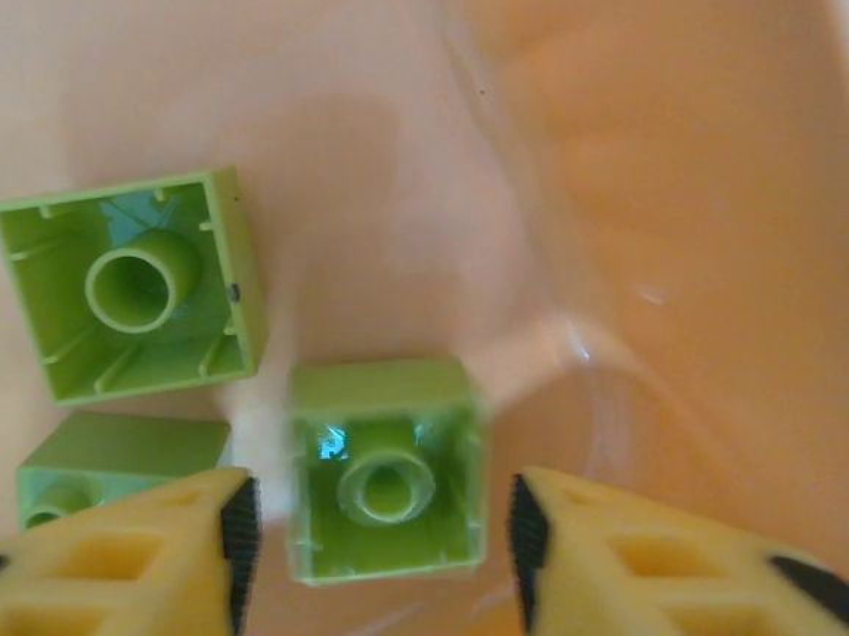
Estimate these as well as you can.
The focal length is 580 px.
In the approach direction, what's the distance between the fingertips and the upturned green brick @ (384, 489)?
7 mm
